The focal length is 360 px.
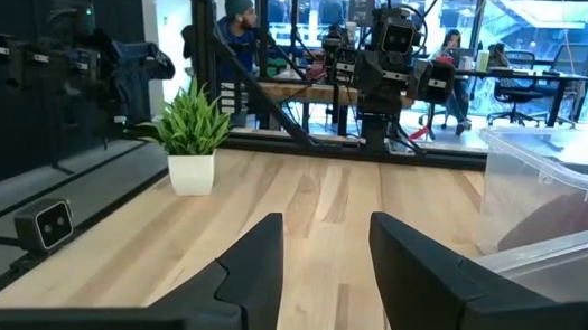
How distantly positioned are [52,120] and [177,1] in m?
1.846

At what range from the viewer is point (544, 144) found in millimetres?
428

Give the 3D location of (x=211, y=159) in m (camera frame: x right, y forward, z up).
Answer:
(-0.126, 0.558, 0.008)

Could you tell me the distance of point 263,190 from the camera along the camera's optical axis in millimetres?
602

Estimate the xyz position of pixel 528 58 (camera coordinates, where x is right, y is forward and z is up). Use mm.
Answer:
(2538, 3889, 1152)

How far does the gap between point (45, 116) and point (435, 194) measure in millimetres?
2656

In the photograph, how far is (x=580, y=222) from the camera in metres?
0.278

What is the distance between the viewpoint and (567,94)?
3890 mm

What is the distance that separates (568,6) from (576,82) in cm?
78.8

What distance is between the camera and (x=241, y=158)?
75.8 centimetres

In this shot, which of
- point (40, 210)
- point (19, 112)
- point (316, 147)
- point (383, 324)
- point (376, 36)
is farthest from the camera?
point (19, 112)

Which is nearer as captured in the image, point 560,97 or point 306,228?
point 306,228

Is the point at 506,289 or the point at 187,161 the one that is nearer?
the point at 506,289

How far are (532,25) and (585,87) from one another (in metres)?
0.886

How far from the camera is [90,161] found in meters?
2.679

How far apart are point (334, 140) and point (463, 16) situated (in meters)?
3.901

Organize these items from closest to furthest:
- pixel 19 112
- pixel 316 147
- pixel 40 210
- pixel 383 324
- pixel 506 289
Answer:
pixel 506 289
pixel 383 324
pixel 40 210
pixel 316 147
pixel 19 112

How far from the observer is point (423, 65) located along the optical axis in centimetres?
54.3

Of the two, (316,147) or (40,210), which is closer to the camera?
(40,210)

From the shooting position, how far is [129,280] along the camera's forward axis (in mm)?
373

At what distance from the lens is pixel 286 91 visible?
2.029 meters

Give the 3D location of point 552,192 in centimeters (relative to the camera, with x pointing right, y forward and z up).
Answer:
(22.1, 30.3, -2.4)

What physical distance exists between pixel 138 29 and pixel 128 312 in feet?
11.951
